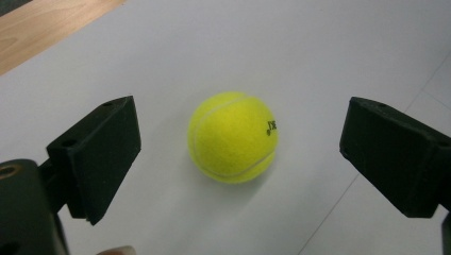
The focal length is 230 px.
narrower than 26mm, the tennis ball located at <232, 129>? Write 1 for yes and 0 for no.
0
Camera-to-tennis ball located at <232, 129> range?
141mm
